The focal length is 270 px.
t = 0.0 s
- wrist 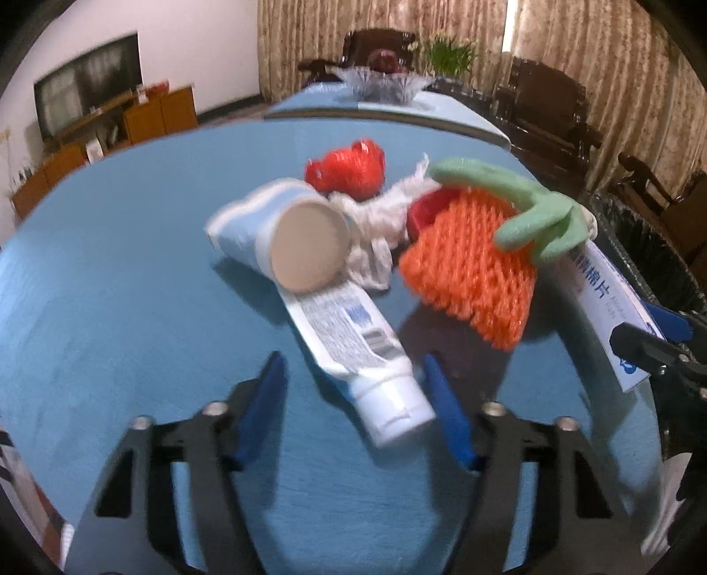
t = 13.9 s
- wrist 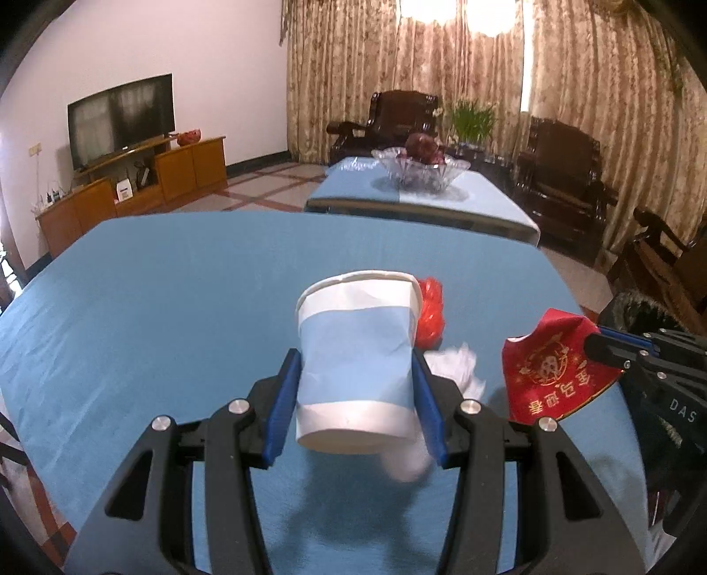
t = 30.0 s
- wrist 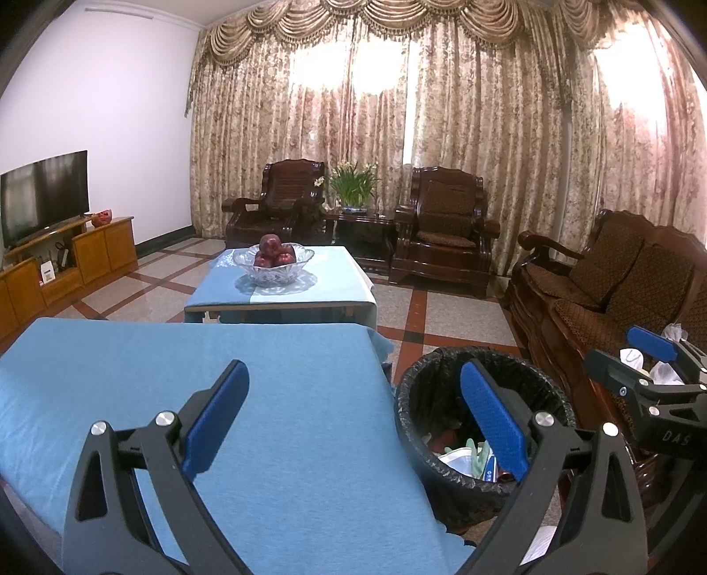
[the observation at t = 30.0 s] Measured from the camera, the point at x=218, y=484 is 0.257 m away.
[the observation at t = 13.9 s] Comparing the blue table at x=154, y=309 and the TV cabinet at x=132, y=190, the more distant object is the TV cabinet.
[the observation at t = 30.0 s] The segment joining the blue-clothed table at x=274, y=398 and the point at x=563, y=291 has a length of 1.640 m.
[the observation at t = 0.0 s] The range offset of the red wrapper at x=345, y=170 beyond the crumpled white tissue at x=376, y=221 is 0.037 m.
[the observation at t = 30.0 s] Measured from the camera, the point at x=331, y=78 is 2.328 m away.
